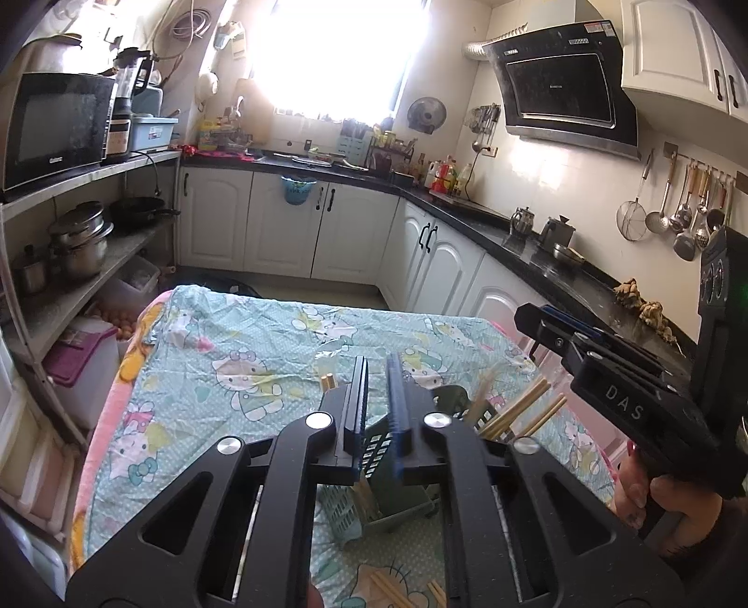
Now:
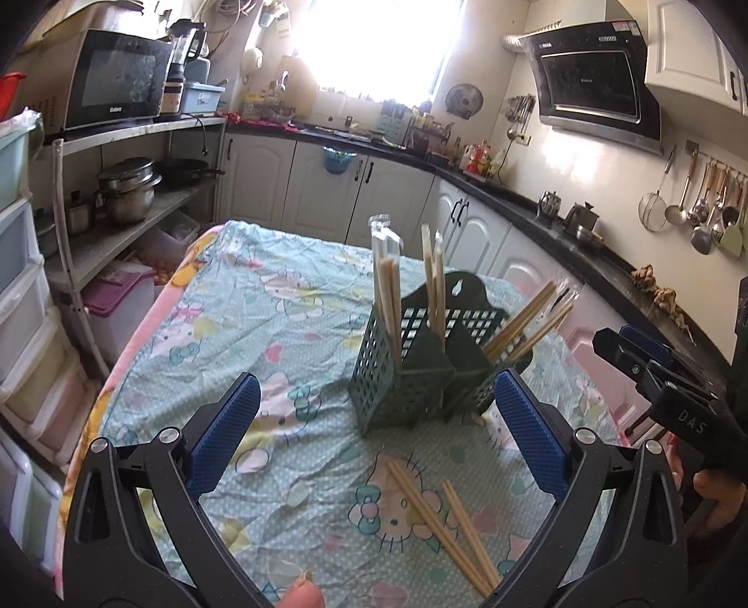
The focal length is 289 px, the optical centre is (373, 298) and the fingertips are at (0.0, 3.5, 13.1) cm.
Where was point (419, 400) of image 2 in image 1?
[396, 518]
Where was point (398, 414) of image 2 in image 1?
[375, 531]
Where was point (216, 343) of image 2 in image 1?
[173, 456]
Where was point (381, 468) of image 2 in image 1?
[363, 580]
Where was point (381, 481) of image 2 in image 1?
[365, 592]
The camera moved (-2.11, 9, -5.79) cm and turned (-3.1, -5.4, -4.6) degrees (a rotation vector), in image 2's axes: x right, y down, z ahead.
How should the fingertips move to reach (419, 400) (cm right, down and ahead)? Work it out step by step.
Same point in image 1: (396, 518)
Lens distortion: too large to triangulate
Depth ≈ 26.1 cm
Right of the camera ≈ 4.4 cm
Down from the camera ≈ 9.7 cm
Offset = (right, down, depth) − fingertips = (4.4, 9.7, 26.1) − (0.0, 3.5, 13.1) = (4.4, 6.2, 13.0) cm
If I closed now, would that point be between the fingertips? no
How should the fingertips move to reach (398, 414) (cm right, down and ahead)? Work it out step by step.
Same point in image 1: (375, 531)
Lens distortion: too large to triangulate
Depth ≈ 27.2 cm
Right of the camera ≈ 2.5 cm
Down from the camera ≈ 11.6 cm
Offset = (right, down, depth) − fingertips = (2.5, 11.6, 27.2) − (0.0, 3.5, 13.1) = (2.5, 8.1, 14.1) cm
If I closed now, would that point be between the fingertips? no
